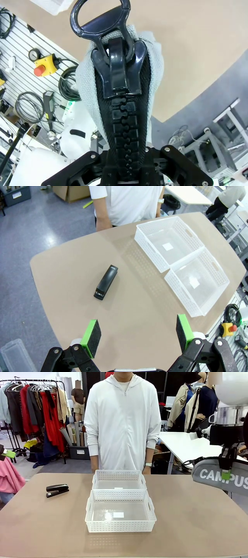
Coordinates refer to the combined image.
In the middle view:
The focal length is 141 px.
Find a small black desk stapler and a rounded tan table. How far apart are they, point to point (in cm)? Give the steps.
Small black desk stapler: at (106, 282), depth ≈ 41.9 cm
Rounded tan table: at (65, 283), depth ≈ 44.0 cm
Offset across the image ≈ 14.1 cm
Depth offset = 44.0 - 41.9 = 2.1 cm
Distance = √(offset across the image² + depth offset²) = √(14.1² + 2.1²) = 14.3 cm
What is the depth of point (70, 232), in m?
1.659
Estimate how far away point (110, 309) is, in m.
0.440
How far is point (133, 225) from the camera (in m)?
0.634
